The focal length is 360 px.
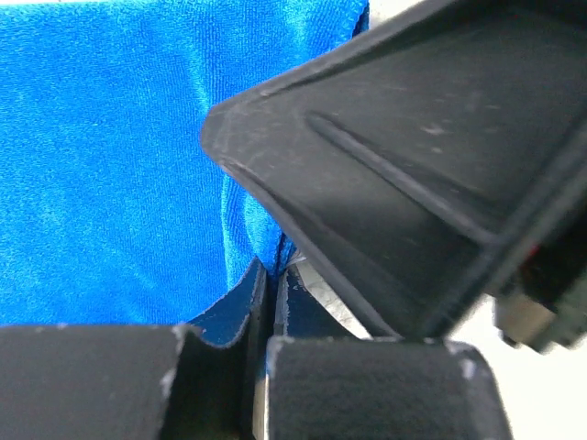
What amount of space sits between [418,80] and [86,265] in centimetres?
17.6

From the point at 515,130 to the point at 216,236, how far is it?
0.134 metres

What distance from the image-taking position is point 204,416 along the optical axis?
0.156 feet

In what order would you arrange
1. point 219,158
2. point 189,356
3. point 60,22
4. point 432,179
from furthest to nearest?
point 60,22 > point 219,158 > point 432,179 > point 189,356

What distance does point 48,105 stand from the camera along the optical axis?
15.3 centimetres

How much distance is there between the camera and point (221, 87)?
14.6cm

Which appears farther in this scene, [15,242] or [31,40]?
[15,242]

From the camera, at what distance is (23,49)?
0.145 m

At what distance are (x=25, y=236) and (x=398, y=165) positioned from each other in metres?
0.185

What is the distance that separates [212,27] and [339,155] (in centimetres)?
9.8

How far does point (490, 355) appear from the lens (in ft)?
0.658

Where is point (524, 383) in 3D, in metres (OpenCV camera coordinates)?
(0.136, 0.094, 0.207)

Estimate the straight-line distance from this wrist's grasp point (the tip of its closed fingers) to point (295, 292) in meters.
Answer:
0.048

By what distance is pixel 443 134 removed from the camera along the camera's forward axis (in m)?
0.065

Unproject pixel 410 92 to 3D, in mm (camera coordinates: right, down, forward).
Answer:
(22, -24, 67)

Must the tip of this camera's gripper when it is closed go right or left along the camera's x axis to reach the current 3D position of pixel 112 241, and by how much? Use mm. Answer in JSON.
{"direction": "left", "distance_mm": 81}

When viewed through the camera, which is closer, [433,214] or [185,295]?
[433,214]

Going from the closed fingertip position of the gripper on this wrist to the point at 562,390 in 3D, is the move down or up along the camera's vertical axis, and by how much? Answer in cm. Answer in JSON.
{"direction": "down", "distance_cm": 8.0}

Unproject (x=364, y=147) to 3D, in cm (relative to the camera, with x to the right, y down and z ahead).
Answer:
(1.4, -1.5, 7.2)

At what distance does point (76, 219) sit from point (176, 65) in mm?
87

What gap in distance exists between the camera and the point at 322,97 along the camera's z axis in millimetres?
76

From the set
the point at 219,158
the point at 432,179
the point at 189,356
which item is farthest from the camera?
the point at 219,158

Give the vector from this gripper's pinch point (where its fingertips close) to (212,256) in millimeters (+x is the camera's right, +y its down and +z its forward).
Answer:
(-33, -1, 24)

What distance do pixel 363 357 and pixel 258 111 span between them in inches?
2.65

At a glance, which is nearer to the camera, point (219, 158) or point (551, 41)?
point (551, 41)

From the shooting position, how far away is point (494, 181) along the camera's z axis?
61 millimetres

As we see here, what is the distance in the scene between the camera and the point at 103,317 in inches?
7.39
